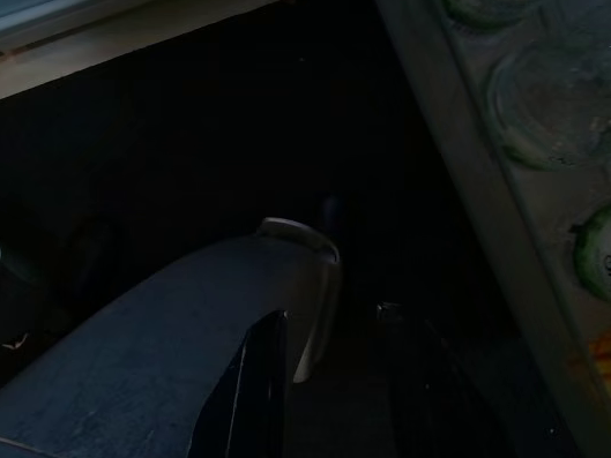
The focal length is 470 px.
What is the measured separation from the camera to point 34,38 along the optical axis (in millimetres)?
580

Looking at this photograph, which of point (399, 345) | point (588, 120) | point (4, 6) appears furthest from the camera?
point (4, 6)

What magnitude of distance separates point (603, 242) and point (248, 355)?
0.695ft

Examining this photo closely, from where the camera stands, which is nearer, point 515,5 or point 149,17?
point 515,5

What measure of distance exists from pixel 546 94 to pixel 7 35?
610 mm

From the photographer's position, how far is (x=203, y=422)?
74 mm

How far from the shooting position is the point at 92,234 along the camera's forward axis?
2.115ft

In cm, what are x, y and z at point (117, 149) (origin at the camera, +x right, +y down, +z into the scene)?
(-26.0, -11.0, 63.9)

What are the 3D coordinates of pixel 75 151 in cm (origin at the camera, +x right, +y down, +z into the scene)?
(-31.9, -10.7, 64.0)

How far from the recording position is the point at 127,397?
100 millimetres

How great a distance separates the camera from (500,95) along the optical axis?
21.4cm

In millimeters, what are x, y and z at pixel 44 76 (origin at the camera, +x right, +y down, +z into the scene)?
(-355, -207, 628)

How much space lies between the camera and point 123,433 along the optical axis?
0.092 m

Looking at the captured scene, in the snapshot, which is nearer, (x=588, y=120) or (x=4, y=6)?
(x=588, y=120)

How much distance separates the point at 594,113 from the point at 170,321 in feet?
0.594

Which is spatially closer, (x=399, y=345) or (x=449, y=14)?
(x=399, y=345)

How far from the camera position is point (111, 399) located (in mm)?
99

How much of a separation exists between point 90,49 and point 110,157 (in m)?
0.144

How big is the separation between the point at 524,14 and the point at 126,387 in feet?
0.694

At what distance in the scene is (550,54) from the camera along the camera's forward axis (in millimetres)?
195

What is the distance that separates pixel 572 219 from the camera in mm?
250

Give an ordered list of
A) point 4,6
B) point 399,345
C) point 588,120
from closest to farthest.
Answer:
point 399,345
point 588,120
point 4,6

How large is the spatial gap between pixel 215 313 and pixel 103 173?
1.910 feet
